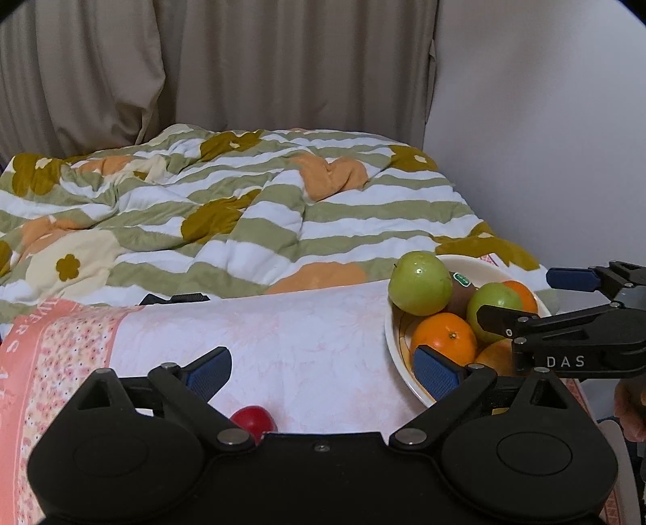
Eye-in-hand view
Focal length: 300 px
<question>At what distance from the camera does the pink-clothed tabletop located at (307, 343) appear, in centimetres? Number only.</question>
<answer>26.5</answer>
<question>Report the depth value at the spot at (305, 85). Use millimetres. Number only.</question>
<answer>1075</answer>
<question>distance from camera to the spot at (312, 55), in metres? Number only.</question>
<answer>0.974</answer>
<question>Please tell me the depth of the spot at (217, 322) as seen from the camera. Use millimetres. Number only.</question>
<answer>273</answer>
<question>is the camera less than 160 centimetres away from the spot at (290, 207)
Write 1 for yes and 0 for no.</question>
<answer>1</answer>
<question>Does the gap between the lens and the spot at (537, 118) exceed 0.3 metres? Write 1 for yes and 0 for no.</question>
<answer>1</answer>
